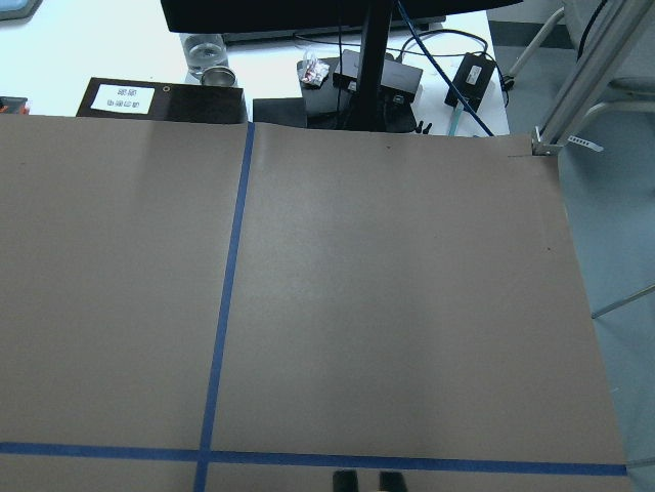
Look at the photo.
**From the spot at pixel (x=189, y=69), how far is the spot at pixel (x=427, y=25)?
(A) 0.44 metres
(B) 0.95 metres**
A

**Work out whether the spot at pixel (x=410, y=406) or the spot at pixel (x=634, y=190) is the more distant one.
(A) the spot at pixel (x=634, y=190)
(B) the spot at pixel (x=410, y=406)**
A

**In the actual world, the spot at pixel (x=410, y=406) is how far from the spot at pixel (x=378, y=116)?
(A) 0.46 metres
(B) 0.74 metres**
A

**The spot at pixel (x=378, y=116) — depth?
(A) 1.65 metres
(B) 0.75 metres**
B

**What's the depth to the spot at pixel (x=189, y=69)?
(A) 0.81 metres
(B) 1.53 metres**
A

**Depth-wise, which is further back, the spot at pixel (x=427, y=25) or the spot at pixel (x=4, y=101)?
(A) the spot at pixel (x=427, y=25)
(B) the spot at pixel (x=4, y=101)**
A

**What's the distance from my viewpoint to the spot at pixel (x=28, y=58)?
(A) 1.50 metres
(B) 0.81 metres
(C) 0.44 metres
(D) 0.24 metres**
B

